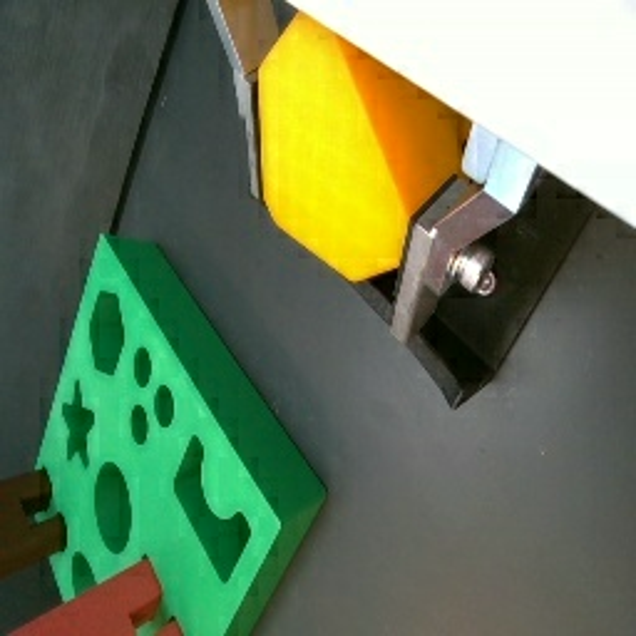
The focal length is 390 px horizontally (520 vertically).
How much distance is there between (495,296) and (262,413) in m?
0.156

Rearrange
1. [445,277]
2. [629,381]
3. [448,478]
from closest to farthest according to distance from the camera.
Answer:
[445,277], [629,381], [448,478]

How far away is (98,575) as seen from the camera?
0.310 metres

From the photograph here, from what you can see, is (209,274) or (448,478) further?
(209,274)

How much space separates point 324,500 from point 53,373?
1.126ft

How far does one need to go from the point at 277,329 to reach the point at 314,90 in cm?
16.1

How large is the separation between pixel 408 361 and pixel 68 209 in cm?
33.6

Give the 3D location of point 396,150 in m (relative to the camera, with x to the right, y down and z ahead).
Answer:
(0.028, -0.041, 0.126)

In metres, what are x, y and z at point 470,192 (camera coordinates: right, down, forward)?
(0.044, -0.026, 0.106)

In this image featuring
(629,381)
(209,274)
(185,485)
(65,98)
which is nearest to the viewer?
(629,381)

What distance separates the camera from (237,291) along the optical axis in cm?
29.5

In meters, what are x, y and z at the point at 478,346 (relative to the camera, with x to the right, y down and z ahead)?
(0.084, 0.010, 0.193)

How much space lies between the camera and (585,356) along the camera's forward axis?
17.6cm

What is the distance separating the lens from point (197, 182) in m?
0.320

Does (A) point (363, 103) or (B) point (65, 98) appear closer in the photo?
(A) point (363, 103)

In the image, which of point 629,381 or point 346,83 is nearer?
point 346,83

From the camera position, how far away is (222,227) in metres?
0.304

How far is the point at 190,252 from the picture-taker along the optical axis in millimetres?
325

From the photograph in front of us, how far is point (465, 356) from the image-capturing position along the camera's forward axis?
0.578 feet

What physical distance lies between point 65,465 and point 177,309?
160mm

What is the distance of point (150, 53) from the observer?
0.333 meters

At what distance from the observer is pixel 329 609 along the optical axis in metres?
0.249

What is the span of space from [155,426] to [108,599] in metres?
0.084
